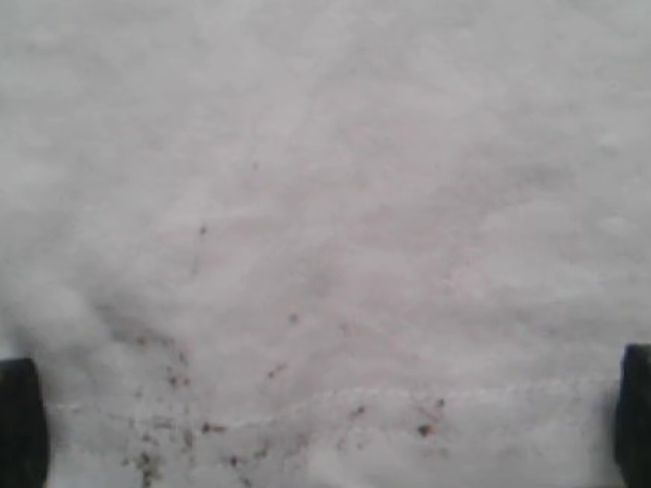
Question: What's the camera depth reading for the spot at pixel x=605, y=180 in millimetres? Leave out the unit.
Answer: 126

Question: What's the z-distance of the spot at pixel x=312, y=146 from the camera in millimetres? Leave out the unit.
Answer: 122

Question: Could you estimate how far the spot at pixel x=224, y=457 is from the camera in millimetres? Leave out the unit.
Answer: 119

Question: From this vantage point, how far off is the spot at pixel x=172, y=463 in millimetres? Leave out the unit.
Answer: 119

